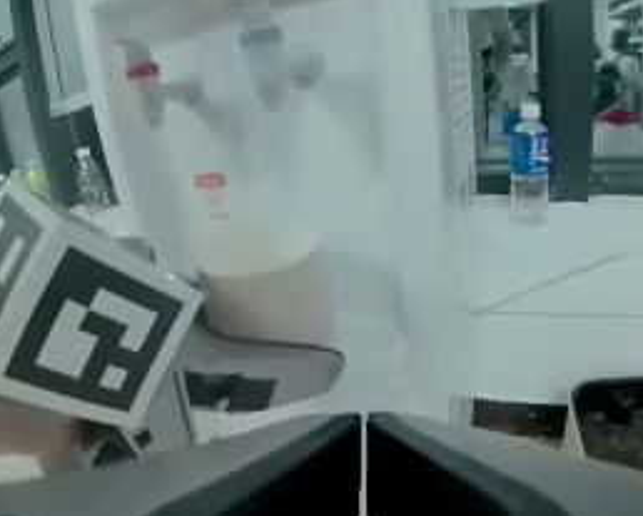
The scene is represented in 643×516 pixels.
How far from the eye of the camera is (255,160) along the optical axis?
11.38 inches

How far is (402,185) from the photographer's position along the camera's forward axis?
217 millimetres

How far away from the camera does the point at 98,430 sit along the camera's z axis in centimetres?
15.4

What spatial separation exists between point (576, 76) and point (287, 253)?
2.184 ft

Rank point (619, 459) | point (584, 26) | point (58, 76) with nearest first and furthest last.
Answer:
point (619, 459)
point (584, 26)
point (58, 76)

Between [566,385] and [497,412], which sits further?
[497,412]

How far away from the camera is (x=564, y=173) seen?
0.63 metres

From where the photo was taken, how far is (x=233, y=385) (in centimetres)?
18.8

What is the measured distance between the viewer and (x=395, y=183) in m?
0.22

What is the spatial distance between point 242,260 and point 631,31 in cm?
99.7

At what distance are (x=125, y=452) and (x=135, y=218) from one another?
23.6 cm

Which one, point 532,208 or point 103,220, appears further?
point 103,220

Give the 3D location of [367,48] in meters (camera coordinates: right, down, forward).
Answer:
(0.027, -0.131, 0.213)

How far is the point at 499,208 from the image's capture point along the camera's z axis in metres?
0.69

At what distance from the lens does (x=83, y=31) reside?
266mm

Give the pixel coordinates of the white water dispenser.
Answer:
(260,16)

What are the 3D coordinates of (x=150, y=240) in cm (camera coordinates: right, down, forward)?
(-16.3, -1.5, 34.8)

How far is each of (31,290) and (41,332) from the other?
0.01m
